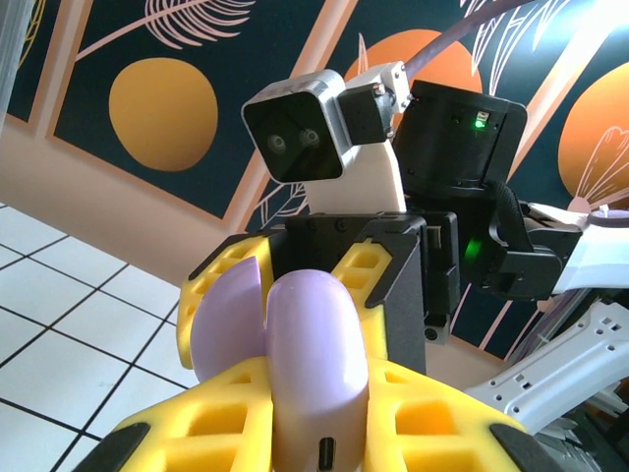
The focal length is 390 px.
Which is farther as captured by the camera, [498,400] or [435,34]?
[435,34]

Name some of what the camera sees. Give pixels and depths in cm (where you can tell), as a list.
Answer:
- boxy black motor housing (462,129): 21.1 cm
- lilac cable (452,34)

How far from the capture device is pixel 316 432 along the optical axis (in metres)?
0.07

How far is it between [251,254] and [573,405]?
0.38 m

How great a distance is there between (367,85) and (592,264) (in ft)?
0.79

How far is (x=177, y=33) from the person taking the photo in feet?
1.93

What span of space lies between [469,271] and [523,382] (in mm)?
204

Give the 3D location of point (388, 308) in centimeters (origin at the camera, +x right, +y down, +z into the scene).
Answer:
(2.3, 2.2, 12.0)

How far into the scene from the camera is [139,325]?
1.660 feet

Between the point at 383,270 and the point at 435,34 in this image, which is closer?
the point at 383,270

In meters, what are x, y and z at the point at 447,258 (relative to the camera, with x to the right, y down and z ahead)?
(0.059, 0.009, 0.170)

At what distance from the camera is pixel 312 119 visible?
0.16m

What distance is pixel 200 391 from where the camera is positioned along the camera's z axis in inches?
2.87

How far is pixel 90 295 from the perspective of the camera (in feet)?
1.68

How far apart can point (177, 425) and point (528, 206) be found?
31.3 cm

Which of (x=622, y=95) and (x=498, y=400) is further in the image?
(x=622, y=95)

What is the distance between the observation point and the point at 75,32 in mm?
588

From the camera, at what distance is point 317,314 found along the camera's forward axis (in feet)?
0.26
